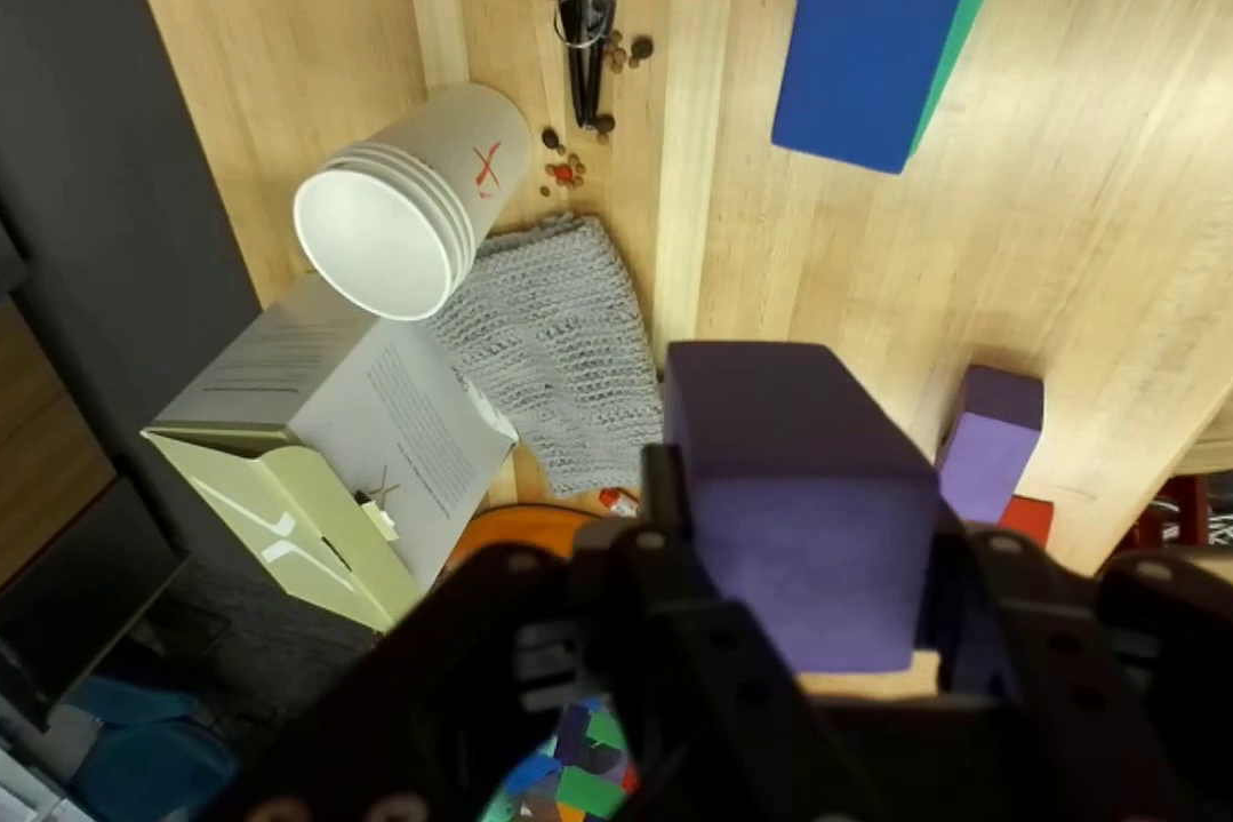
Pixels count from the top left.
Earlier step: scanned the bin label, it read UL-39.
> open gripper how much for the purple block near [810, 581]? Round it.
4 cm
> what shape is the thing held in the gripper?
rectangular block
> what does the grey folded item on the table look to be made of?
It looks like knitted yarn or a similar textile.
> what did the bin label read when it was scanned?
UL-39
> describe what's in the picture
A gripper holds a purple block above a light wood table with stacked white cups, an open box, a grey knitted cloth, small scattered beads and other colored blocks.
